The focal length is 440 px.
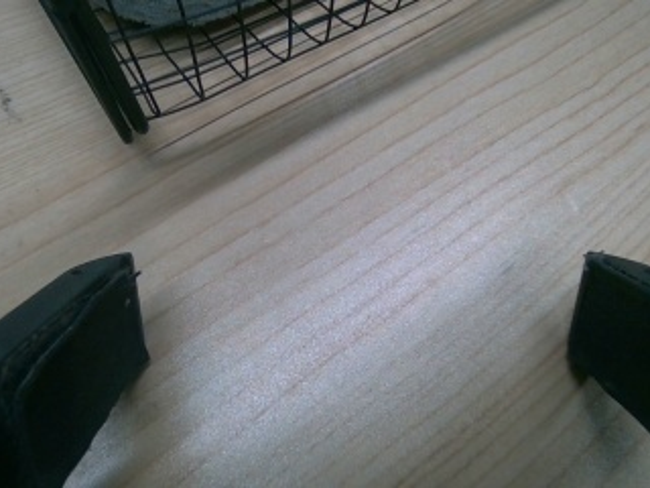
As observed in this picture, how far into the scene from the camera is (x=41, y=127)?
12.5cm

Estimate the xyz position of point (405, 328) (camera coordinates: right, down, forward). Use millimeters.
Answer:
(18, 19, 101)

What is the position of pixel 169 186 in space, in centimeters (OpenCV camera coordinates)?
(-4.2, -1.6, 11.7)

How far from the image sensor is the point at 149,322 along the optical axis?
0.100m

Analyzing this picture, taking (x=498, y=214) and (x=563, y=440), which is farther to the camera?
(x=498, y=214)

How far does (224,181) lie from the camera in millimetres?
118

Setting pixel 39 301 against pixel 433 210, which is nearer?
pixel 39 301

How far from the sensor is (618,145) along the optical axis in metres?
0.127

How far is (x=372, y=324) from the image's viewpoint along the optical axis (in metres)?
0.102

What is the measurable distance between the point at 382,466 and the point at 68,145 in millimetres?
117

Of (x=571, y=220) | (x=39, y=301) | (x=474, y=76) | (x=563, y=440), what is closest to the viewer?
(x=39, y=301)

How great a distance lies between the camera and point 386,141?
0.412 ft

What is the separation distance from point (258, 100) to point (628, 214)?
0.347ft

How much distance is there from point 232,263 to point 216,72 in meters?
0.066

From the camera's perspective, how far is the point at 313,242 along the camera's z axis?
111mm

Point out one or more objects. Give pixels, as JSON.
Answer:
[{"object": "wire basket", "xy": [214, 51]}]

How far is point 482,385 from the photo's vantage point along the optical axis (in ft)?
0.316

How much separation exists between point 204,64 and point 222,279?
0.232 feet
